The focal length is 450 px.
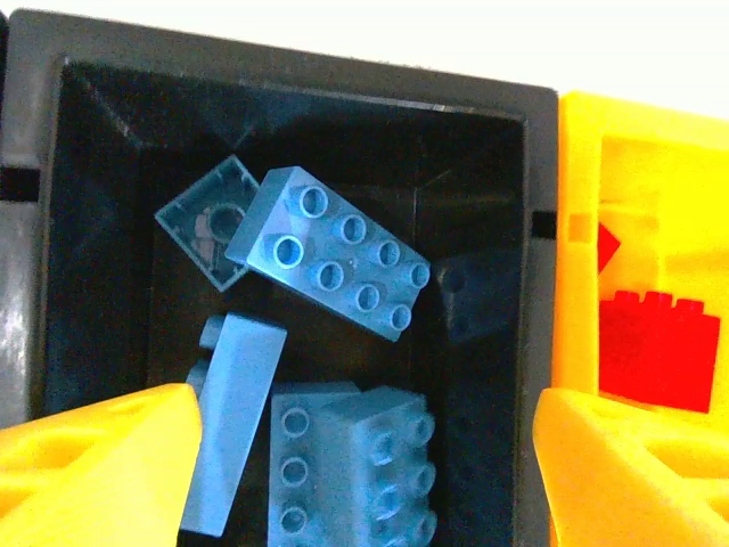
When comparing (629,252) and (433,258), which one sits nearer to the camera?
(433,258)

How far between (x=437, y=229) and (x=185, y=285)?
0.093 meters

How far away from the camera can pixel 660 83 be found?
0.696ft

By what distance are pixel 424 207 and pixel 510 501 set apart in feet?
0.342

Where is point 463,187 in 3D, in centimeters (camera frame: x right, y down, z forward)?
(3.1, -2.6, 14.0)

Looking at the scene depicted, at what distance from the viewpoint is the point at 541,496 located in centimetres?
10.5

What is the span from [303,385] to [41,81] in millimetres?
114

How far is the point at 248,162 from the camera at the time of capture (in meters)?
0.150

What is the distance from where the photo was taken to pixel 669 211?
7.76 inches

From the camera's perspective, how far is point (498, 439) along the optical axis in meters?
0.113

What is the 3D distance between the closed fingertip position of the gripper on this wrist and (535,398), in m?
0.042

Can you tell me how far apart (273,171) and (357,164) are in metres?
0.028

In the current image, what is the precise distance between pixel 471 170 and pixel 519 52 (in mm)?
98

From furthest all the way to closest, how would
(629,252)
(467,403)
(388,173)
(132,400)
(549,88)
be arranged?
1. (629,252)
2. (388,173)
3. (467,403)
4. (549,88)
5. (132,400)

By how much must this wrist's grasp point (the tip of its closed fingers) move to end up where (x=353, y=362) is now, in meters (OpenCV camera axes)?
(-0.005, 0.006, 0.078)

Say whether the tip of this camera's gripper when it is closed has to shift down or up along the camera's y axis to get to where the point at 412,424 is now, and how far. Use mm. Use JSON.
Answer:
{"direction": "down", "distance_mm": 19}

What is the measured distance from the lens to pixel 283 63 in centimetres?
9.5

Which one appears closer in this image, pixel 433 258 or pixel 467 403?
pixel 467 403

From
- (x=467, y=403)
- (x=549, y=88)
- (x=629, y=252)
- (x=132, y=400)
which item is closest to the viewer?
(x=132, y=400)

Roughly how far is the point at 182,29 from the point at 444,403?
16.6cm

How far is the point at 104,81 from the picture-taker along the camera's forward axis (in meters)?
0.094

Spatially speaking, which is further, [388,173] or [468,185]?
[388,173]

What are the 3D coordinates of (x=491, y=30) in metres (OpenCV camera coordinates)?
(0.056, -0.106, 0.194)

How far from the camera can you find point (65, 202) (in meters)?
0.091

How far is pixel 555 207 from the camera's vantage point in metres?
0.108

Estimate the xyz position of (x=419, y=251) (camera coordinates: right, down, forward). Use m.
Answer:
(0.022, -0.008, 0.175)

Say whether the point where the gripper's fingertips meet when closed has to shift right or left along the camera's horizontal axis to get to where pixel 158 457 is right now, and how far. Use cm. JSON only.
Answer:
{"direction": "left", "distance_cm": 3.7}
